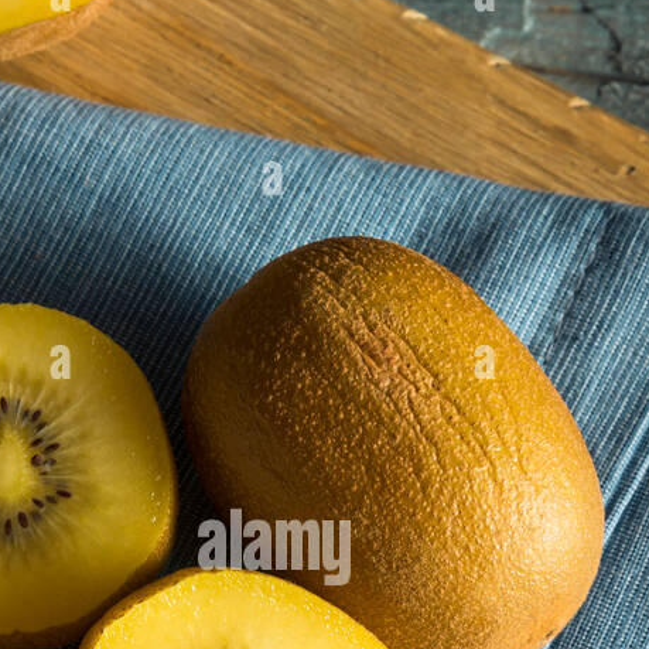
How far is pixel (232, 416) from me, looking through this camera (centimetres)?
31.9 cm or so.
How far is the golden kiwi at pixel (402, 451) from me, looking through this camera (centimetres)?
30.8 cm or so.
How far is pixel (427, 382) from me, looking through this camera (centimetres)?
31.1 cm or so.
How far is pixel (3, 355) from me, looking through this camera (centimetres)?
32.5 cm or so.
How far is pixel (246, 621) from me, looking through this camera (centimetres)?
31.4 cm or so.
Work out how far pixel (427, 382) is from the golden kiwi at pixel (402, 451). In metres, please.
Looks like 0.012 m.
